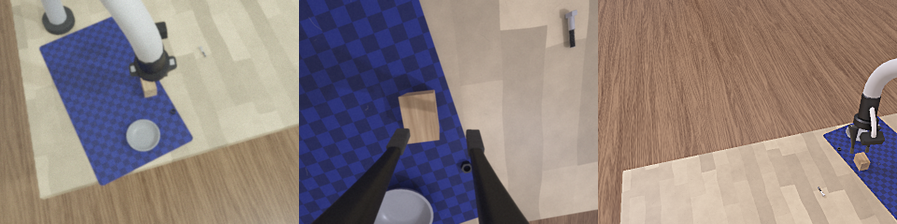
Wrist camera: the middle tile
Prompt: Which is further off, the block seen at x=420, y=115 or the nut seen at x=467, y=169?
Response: The nut.

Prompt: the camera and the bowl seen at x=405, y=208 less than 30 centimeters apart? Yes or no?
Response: yes

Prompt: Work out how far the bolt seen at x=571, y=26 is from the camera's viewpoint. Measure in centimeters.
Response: That's 15.2 centimeters.

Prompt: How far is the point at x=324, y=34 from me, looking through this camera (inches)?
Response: 5.7 inches.

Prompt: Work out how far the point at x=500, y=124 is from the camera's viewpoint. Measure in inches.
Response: Its depth is about 7.1 inches.

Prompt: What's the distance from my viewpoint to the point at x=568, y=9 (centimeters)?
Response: It's 15.5 centimeters away.

